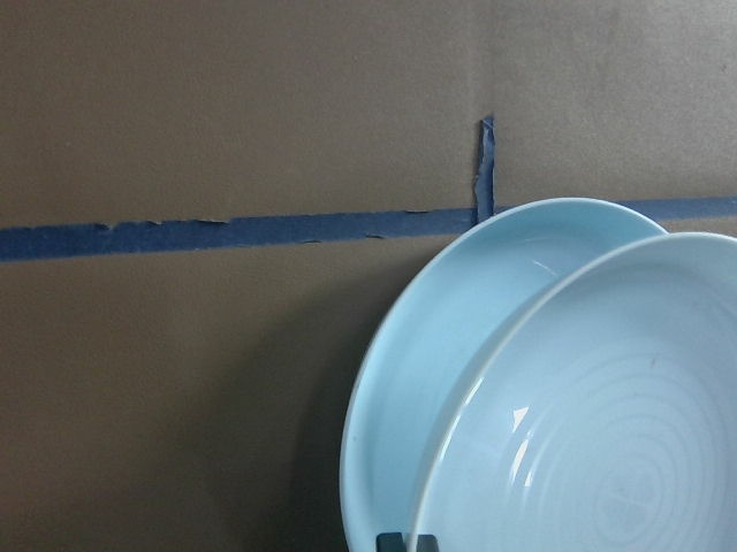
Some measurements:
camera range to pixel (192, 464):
178 millimetres
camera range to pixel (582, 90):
223 millimetres
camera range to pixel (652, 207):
241 millimetres
